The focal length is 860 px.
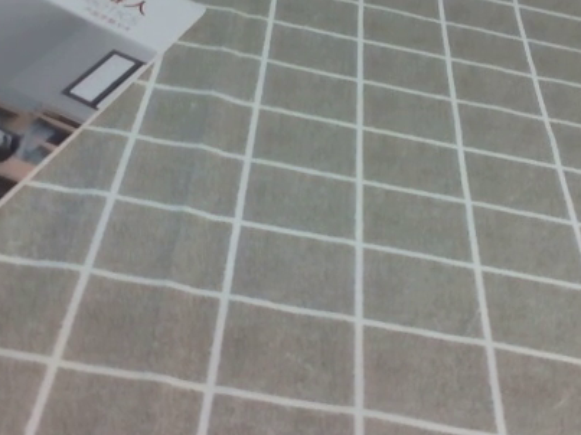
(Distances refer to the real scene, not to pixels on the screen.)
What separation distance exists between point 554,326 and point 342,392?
9.6cm

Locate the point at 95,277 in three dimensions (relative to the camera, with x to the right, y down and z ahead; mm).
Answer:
(-66, 20, 298)

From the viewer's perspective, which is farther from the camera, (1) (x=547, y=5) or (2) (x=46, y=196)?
(1) (x=547, y=5)

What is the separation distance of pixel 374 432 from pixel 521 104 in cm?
22.3

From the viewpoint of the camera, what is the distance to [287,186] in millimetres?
354

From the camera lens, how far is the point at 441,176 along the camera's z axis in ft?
1.25

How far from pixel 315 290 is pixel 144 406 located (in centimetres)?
7.9

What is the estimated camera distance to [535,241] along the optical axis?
0.36 m

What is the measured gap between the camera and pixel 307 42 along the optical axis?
1.433 ft

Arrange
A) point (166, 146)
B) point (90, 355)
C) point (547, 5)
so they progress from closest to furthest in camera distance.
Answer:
point (90, 355) < point (166, 146) < point (547, 5)

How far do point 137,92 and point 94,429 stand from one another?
0.17 m

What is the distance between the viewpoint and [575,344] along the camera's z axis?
12.92 inches

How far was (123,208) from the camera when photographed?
32.4 centimetres

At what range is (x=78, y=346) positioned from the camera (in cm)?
27.7

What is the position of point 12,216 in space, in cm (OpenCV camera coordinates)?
(-9.8, 0.0, 30.8)

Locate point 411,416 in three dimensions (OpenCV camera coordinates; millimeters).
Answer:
(40, 65, 287)

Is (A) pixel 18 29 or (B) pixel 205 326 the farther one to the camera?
(A) pixel 18 29

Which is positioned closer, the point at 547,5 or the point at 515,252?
the point at 515,252

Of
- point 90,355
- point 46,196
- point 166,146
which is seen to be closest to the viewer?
point 90,355

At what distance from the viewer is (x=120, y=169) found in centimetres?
33.9

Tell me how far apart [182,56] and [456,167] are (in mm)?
137

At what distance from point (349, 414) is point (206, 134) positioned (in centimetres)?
14.0

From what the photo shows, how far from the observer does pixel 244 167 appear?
0.36 metres
